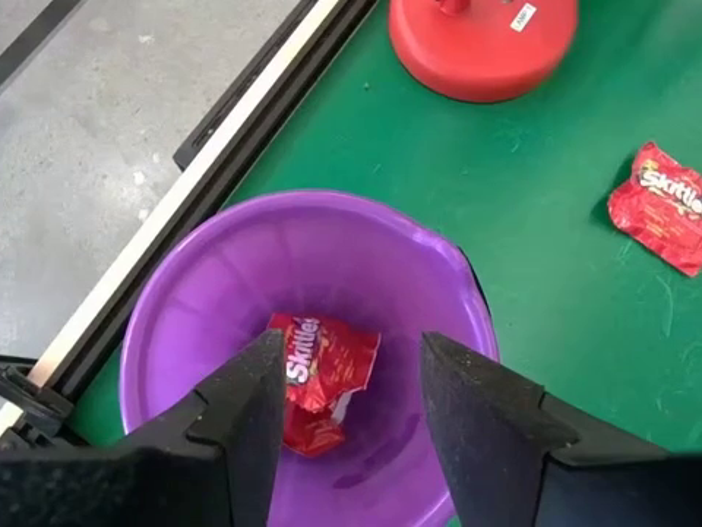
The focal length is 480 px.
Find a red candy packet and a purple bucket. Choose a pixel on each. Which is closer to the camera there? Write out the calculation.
Red candy packet: pixel (331, 352), depth ~ 29.9 cm
Purple bucket: pixel (309, 251), depth ~ 26.4 cm
Compare the depths: 26.4 < 29.9
Closer: purple bucket
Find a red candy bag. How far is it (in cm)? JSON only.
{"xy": [673, 211], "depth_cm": 34.6}
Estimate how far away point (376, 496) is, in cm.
23.3
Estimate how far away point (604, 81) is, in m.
0.38
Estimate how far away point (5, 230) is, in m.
1.26
